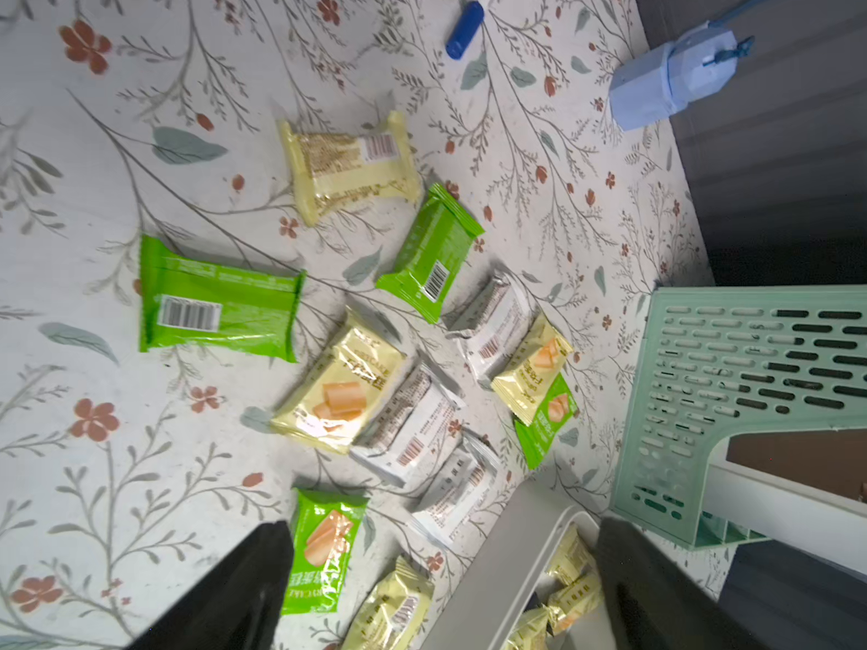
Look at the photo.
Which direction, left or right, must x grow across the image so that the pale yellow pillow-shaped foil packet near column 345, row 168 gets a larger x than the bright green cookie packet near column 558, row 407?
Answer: Left.
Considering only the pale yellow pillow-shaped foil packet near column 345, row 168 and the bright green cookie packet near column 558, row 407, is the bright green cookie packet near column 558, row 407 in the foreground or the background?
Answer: The background.
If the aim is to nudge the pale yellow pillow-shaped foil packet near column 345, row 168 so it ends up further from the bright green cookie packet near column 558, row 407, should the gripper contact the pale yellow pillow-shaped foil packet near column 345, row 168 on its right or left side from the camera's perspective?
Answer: Right.
